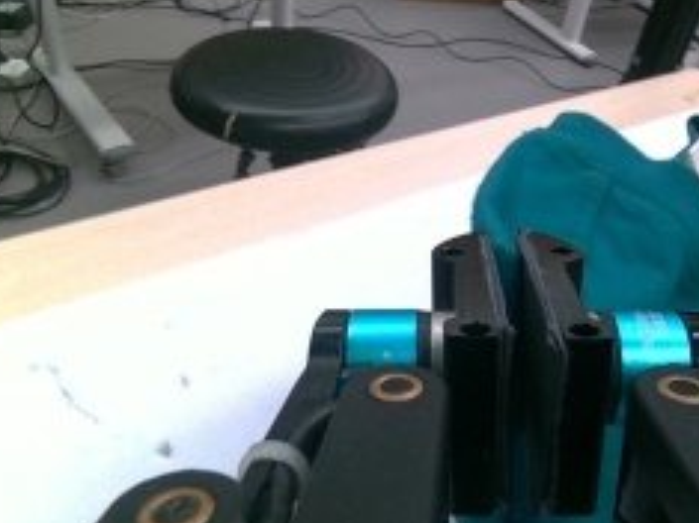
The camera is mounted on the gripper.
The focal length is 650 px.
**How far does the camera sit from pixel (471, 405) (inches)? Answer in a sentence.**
The distance from the camera to pixel (471, 405) is 3.3 inches.

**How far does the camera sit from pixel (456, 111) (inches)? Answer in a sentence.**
The distance from the camera to pixel (456, 111) is 72.3 inches.

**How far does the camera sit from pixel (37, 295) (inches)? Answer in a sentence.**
The distance from the camera to pixel (37, 295) is 12.9 inches.

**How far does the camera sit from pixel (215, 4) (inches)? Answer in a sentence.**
The distance from the camera to pixel (215, 4) is 88.5 inches.

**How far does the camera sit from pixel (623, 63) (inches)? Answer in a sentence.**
The distance from the camera to pixel (623, 63) is 86.4 inches.

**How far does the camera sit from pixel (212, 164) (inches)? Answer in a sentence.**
The distance from the camera to pixel (212, 164) is 61.4 inches.

